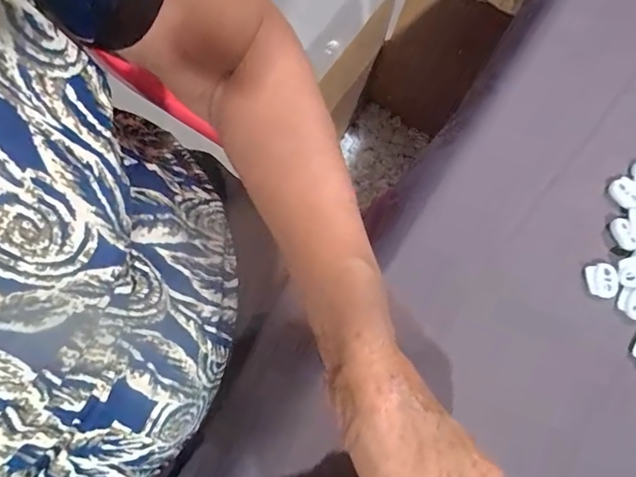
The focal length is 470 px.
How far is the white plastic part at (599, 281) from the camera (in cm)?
30.4
